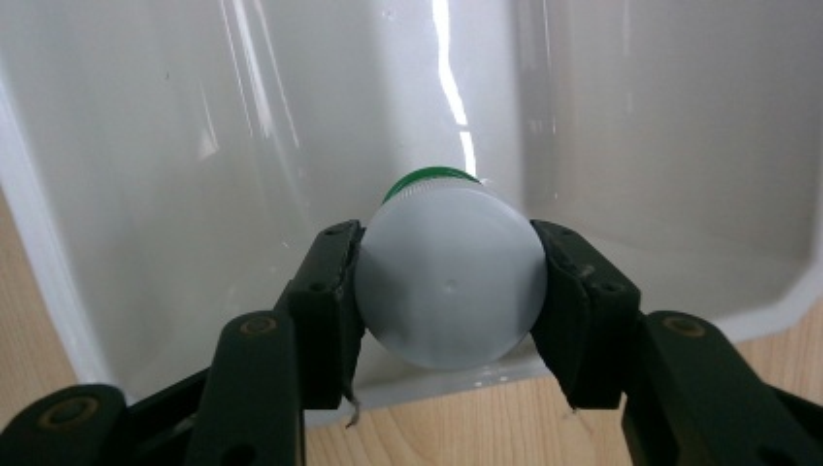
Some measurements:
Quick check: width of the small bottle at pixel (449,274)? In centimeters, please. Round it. 4 cm
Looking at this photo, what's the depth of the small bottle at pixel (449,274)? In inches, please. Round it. 3 in
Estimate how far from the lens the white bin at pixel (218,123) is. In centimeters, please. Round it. 19 cm
